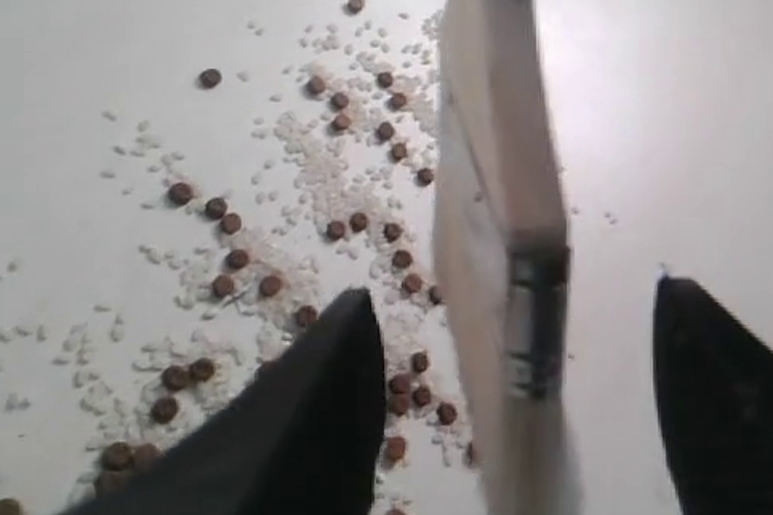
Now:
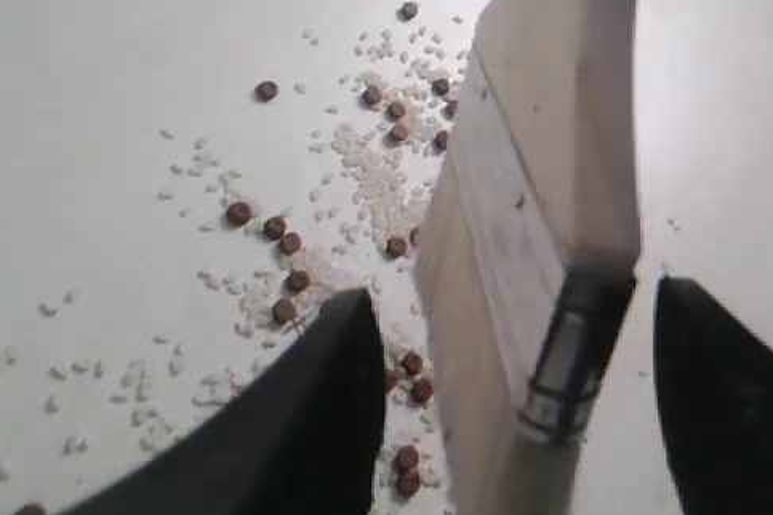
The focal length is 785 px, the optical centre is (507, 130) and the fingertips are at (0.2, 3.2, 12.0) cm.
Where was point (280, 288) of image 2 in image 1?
[220, 265]
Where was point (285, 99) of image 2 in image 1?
[228, 87]
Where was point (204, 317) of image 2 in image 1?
[144, 289]
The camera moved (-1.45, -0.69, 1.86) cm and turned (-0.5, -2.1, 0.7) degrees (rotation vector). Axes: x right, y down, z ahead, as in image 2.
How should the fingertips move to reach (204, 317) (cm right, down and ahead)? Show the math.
Same point in image 1: (144, 289)
Lens distortion: small
Without the rotation = (144, 289) rotated by (0.5, 2.1, -0.7) degrees = (181, 284)
Shift in y = 284 − 317 = -33 px
Pixels from centre = 284 − 130 = 154 px
Depth = (focal length × move down − pixels from centre × move ahead) ÷ shift = (785 × (-0.69) − 154 × 1.86) ÷ (-33) = (-541.65 − 286.44) ÷ (-33) = -828.09 ÷ (-33) = 25.1 cm
Right of the camera = (x − centre x) × depth ÷ focal length = (204 − 507) × 25.1 ÷ 785 = -9.7 cm
Down from the camera = (y − centre y) × depth ÷ focal length = (317 − 130) × 25.1 ÷ 785 = 6.0 cm
Offset = (right, down, depth) − fingertips = (-9.7, 6.0, 25.1) − (0.2, 3.2, 12.0) = (-9.9, 2.8, 13.1) cm
Between the fingers? no
